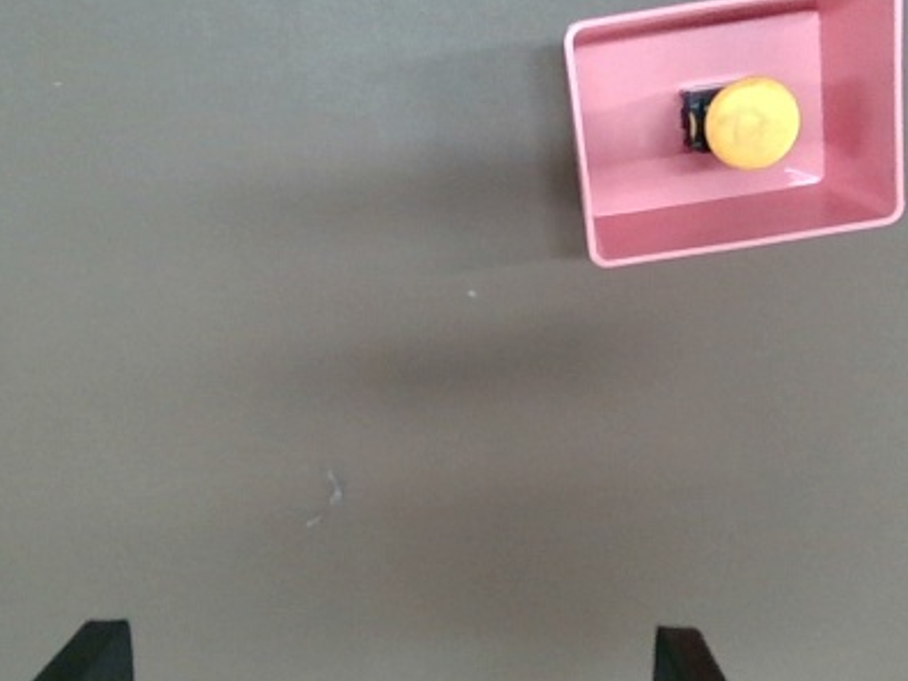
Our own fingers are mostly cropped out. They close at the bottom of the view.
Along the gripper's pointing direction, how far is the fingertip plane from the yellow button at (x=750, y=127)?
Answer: Roughly 22.6 centimetres
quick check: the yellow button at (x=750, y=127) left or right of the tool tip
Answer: Right
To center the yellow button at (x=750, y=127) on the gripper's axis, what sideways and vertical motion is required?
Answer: 13.7 centimetres to the right, 11.9 centimetres up
